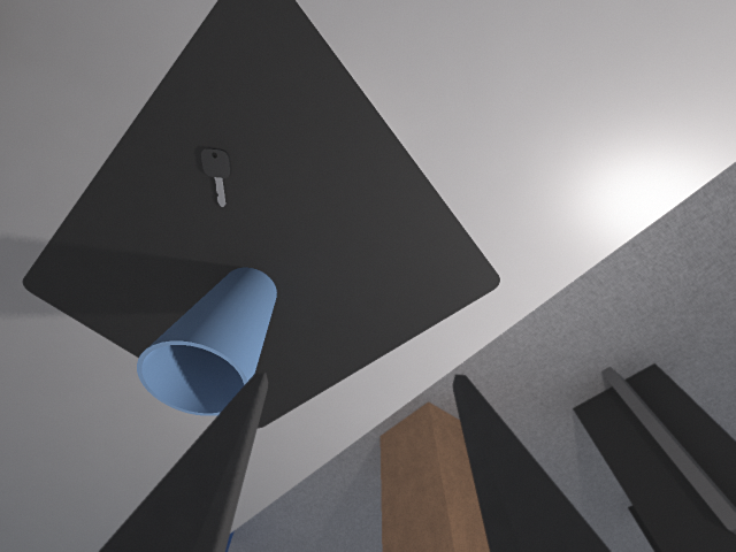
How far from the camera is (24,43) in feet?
0.652

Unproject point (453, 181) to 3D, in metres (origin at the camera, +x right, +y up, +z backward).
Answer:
(0.065, 0.072, -0.238)

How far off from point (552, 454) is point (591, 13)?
2.271 m

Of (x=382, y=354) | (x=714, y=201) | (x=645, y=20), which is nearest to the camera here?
(x=645, y=20)

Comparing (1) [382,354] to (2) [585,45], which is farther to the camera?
(1) [382,354]

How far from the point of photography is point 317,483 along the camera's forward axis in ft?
6.760

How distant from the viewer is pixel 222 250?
0.890ft

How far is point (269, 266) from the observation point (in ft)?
0.915

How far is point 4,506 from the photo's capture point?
0.524 m

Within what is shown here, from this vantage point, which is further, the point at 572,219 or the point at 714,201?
the point at 714,201

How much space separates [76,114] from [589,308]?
1586mm

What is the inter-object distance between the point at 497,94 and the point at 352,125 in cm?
9.9

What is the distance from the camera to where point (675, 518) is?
3.740 feet

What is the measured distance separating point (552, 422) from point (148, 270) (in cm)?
201.7

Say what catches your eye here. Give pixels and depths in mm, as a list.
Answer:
- cup [219,331]: 199 mm
- key [217,169]: 233 mm

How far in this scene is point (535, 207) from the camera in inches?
9.75

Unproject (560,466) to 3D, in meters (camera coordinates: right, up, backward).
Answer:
(1.177, -1.163, -1.909)

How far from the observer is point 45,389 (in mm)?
369
